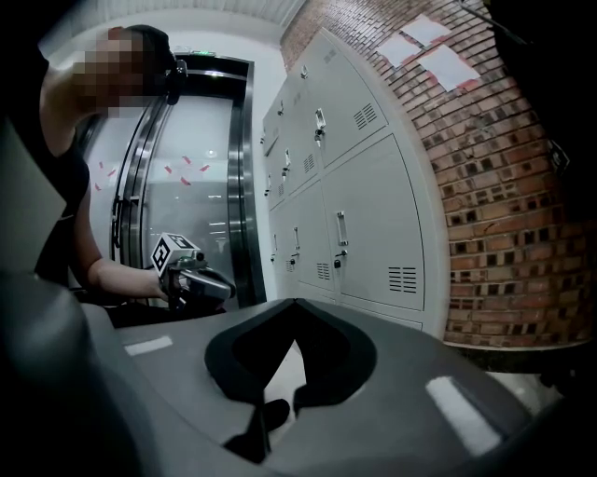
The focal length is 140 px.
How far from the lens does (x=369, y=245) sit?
361mm

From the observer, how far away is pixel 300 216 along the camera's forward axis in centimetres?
64.6

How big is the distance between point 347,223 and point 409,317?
31.1 cm

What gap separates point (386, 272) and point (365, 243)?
97 mm

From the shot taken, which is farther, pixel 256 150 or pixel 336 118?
pixel 256 150

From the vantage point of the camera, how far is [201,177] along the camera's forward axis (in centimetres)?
97.0

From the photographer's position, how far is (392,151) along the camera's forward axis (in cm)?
28.0

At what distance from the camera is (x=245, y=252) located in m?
1.008

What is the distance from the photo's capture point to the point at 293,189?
0.686m

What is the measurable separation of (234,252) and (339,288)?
82.5cm

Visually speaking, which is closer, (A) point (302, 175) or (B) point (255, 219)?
(A) point (302, 175)

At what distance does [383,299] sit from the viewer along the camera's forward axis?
0.324 metres

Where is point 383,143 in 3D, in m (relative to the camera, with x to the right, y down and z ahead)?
(0.220, -0.240, 0.293)

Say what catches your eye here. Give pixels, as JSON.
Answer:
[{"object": "metal-framed glass door", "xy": [192, 158]}, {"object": "bare forearm", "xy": [118, 277]}, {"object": "brick wall", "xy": [507, 204]}]

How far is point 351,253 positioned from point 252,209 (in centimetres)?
77.8

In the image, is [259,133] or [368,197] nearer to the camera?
[368,197]

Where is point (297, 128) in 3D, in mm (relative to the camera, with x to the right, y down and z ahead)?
(-9, -551, 620)

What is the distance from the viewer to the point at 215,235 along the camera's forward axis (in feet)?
3.225
